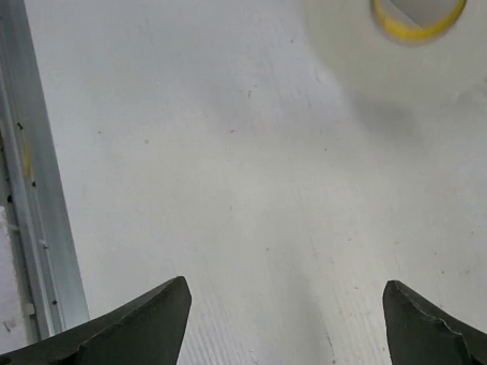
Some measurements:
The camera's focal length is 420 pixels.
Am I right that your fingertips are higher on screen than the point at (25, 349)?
Yes.
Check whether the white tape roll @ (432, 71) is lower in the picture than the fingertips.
No.
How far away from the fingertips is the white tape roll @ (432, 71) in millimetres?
146 mm.
